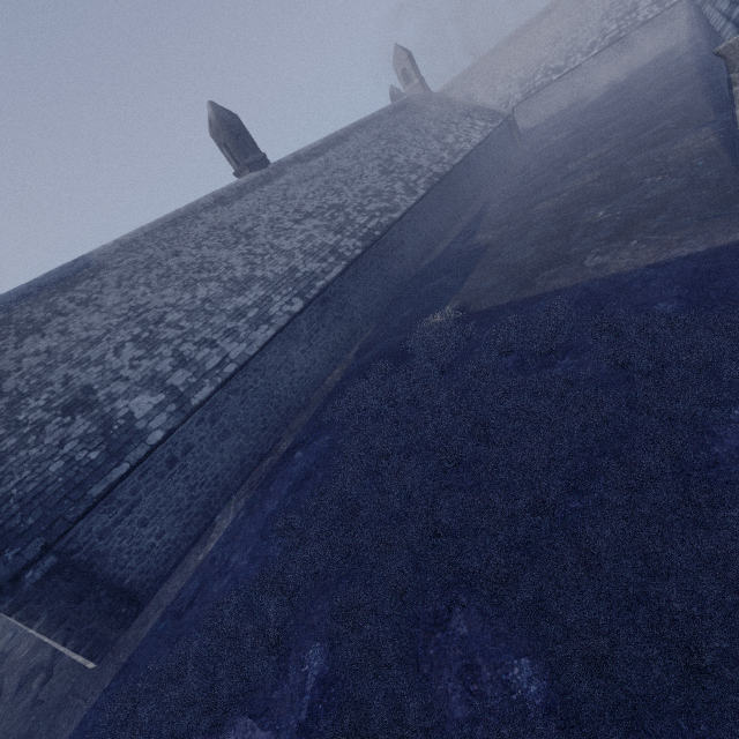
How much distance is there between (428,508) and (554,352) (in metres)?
4.79

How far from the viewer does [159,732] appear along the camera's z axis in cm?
605

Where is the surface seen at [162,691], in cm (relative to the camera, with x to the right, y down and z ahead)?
(-371, 576, 662)

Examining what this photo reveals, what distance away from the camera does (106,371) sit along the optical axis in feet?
38.5

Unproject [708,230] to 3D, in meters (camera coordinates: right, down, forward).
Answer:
(8.27, -3.39, 9.02)

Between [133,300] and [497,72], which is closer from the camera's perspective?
[133,300]

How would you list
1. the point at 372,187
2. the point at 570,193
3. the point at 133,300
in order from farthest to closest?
the point at 372,187
the point at 570,193
the point at 133,300

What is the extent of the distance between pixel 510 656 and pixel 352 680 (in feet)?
6.97

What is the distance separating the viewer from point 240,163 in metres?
21.5

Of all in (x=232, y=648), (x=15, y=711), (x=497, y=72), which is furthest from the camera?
(x=497, y=72)

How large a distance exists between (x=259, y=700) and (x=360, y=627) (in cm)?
209

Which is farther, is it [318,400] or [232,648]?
[318,400]

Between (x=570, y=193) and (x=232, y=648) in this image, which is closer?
(x=232, y=648)

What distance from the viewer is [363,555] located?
22.8 feet

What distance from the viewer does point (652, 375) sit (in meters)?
6.39

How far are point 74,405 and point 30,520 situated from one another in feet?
10.8

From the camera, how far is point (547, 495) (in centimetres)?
568

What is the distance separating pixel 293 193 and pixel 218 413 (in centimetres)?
1438

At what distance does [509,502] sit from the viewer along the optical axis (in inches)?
226

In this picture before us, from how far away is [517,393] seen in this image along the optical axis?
25.8 feet

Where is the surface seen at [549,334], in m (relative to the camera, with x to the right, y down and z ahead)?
(4.12, -0.81, 8.47)

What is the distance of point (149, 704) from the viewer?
21.1ft

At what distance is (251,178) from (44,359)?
14693 millimetres
